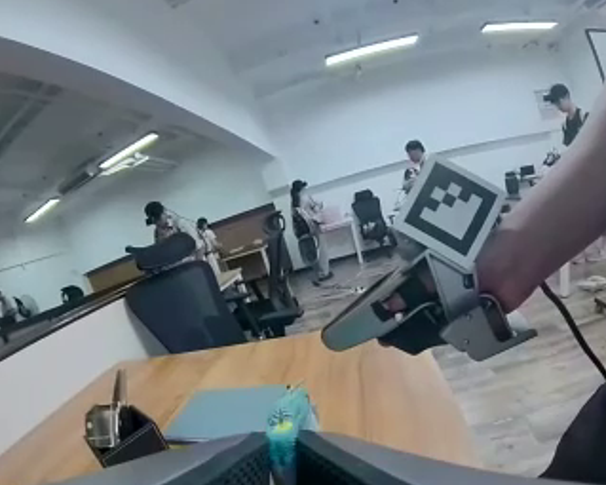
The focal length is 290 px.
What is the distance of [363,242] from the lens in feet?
14.613

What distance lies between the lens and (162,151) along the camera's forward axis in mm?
4542

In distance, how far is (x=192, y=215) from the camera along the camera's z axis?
4.795 metres

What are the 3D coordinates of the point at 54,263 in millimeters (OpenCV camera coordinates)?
(-4756, 241, 4398)

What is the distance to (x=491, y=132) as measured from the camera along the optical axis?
3791 mm

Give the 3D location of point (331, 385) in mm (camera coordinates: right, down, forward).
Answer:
(55, 261, 486)

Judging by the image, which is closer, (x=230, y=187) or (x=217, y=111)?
(x=217, y=111)

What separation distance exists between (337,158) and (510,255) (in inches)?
170.92

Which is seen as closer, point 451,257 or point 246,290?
point 451,257

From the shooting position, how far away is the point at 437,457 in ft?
0.904

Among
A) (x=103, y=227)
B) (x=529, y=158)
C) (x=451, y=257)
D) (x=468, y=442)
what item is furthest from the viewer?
(x=103, y=227)

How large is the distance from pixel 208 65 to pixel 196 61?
0.267 meters

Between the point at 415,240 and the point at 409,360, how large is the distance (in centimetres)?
38.2

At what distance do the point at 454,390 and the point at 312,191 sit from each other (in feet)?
11.897

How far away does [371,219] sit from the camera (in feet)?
13.979

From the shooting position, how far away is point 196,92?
7.683 ft

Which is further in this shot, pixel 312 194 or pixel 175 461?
pixel 312 194

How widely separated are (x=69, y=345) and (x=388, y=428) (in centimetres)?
92.2

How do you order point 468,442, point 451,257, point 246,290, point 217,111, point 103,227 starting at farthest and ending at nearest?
point 103,227, point 217,111, point 246,290, point 468,442, point 451,257

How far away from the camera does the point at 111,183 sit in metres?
4.712

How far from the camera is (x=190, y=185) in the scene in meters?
4.751

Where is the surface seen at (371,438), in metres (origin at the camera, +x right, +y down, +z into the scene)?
(0.100, 0.268, 0.337)

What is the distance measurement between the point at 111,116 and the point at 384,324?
14.270 feet
